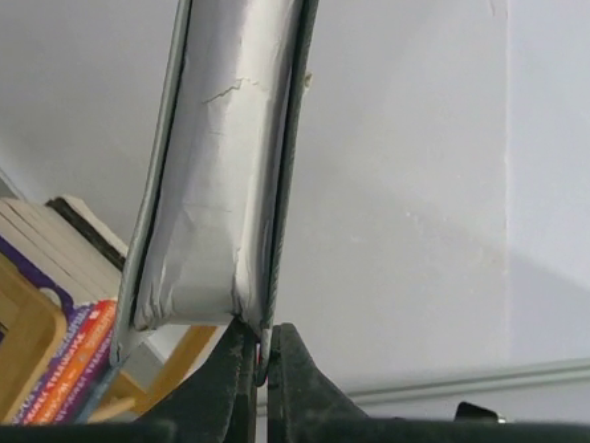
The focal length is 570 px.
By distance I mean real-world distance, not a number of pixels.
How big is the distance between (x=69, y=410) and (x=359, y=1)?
1.472ft

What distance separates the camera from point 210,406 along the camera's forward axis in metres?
0.082

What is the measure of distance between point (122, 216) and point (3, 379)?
0.431 m

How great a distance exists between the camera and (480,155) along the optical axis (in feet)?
2.274

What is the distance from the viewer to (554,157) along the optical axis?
0.695 meters

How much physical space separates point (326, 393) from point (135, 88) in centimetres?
58.5

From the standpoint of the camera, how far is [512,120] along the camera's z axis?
2.159ft

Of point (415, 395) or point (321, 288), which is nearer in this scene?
point (321, 288)

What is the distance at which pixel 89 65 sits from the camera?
0.598 meters

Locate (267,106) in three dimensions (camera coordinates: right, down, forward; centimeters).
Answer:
(-0.6, -2.5, 12.6)

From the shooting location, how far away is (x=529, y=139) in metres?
0.677

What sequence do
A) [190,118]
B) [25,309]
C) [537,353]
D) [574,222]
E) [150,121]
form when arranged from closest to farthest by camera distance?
[190,118]
[25,309]
[150,121]
[574,222]
[537,353]

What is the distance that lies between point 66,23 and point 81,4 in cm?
2.7

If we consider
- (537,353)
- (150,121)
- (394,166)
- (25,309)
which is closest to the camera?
(25,309)

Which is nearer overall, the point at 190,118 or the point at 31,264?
the point at 190,118

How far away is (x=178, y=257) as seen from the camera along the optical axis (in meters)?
0.125

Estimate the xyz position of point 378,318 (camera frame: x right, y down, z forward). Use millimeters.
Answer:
(133, 158, 922)

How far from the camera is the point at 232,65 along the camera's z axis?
0.123 m

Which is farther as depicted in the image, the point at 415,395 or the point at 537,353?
the point at 415,395

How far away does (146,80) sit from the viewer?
61.3cm

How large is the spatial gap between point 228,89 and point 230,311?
48 millimetres

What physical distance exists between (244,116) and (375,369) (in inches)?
37.78

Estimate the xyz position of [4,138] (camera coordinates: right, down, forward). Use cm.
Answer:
(-34.2, -9.7, 66.2)
